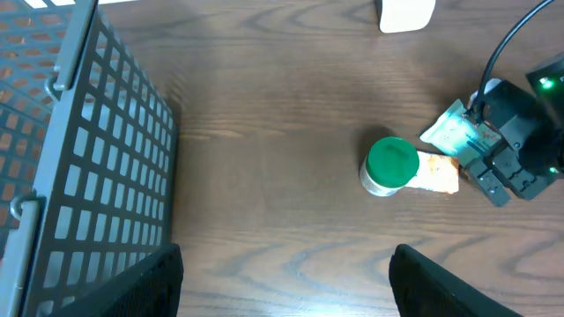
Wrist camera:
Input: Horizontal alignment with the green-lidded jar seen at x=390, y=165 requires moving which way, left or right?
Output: right
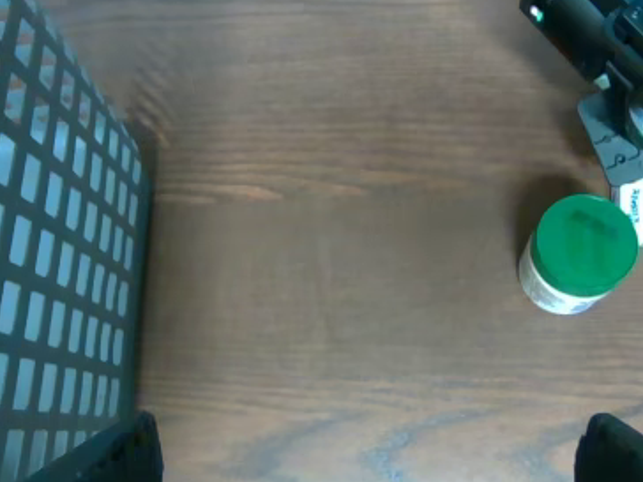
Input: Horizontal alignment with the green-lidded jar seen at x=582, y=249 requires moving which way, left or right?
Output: right
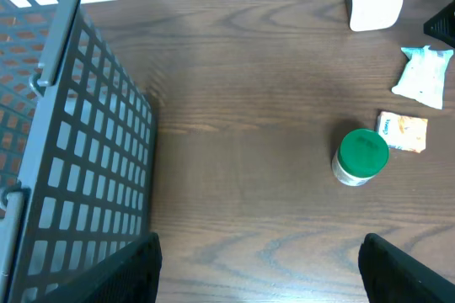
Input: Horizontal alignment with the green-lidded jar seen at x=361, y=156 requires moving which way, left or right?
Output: right
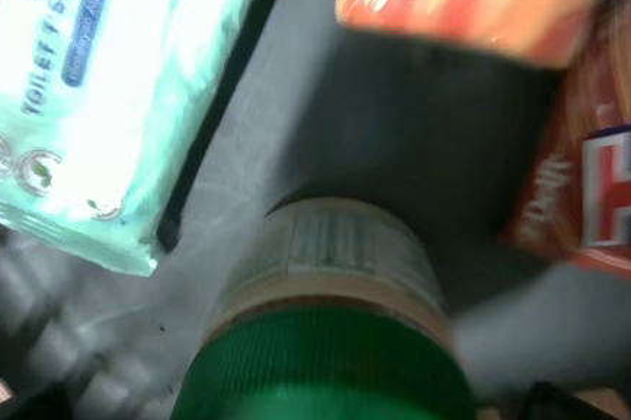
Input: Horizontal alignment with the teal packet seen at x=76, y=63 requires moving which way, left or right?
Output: left
